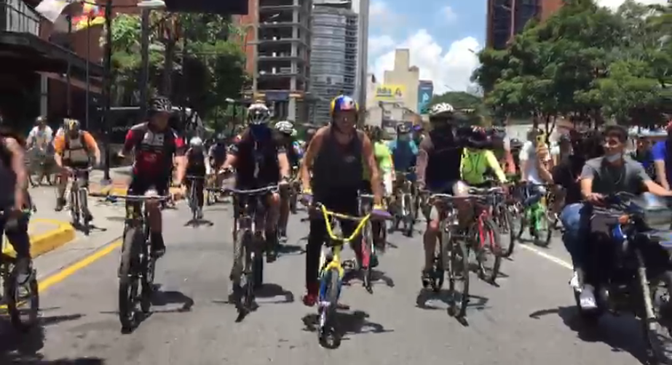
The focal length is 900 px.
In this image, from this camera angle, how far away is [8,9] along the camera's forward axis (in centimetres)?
2936

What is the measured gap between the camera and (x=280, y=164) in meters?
9.27

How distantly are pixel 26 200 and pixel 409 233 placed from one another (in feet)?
29.7

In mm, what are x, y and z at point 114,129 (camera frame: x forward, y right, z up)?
(43656, -10751, 2599)

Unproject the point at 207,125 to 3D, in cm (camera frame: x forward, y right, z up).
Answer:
(6594, -940, 419)

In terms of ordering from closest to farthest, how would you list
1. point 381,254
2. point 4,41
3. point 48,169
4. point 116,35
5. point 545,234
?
point 381,254
point 545,234
point 48,169
point 4,41
point 116,35

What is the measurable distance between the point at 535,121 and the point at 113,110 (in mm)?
17654

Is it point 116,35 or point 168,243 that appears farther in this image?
point 116,35

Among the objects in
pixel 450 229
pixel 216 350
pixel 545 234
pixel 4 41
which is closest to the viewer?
pixel 216 350

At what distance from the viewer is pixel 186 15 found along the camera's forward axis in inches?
1572

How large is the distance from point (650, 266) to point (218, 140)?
20380 millimetres

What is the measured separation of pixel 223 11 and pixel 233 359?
24144mm

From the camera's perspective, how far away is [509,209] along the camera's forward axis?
14.1 metres

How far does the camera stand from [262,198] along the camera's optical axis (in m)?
8.79

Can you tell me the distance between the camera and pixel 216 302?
8.74 m

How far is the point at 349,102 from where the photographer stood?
24.3ft

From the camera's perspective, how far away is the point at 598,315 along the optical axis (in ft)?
25.4

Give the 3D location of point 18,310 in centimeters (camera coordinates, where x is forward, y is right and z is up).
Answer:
(718, -253, -102)

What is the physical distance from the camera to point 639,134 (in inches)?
671

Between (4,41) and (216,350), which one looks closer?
(216,350)

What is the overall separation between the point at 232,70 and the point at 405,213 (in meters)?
33.7

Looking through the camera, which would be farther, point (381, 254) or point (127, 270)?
point (381, 254)

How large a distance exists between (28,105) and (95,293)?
25.0 m
